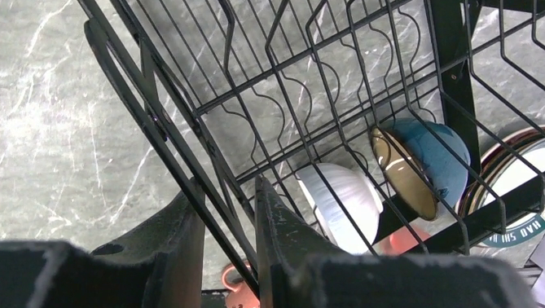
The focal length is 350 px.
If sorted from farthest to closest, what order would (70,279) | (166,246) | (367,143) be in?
(367,143), (166,246), (70,279)

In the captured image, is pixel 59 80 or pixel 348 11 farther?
pixel 348 11

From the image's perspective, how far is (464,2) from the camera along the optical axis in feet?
1.31

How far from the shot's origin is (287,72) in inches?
15.31

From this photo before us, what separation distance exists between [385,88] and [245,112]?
0.592 ft

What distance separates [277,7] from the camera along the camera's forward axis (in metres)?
0.35

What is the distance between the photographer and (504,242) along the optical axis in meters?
0.59

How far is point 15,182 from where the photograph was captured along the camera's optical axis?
34.8 centimetres

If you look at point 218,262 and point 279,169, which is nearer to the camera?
point 279,169

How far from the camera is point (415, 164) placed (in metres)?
0.38

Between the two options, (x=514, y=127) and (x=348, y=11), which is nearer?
(x=348, y=11)

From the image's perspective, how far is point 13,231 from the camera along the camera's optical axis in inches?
14.60

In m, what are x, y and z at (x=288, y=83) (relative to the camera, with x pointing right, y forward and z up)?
(0.018, 0.397, 0.080)

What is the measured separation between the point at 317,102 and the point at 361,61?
6.8 cm

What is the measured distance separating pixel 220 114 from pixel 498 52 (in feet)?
1.24

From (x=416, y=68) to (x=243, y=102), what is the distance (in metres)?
0.22

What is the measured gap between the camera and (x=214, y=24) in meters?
0.34

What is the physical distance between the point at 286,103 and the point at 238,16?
113 millimetres

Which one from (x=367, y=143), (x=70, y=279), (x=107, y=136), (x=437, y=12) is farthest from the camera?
(x=367, y=143)

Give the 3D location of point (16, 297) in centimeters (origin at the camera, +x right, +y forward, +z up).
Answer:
(-2.3, 3.0, -1.3)

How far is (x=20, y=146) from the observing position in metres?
0.33

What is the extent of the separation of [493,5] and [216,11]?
323 millimetres

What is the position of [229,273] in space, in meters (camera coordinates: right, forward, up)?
(-0.062, 0.502, -0.169)
